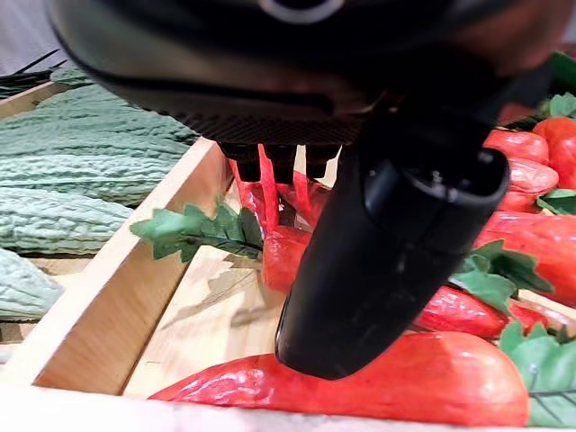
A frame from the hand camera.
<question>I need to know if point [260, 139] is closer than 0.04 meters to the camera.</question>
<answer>Nope.</answer>
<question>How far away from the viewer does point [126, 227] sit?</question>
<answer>0.142 meters.</answer>
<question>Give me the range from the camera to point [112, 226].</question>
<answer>0.177 meters.</answer>
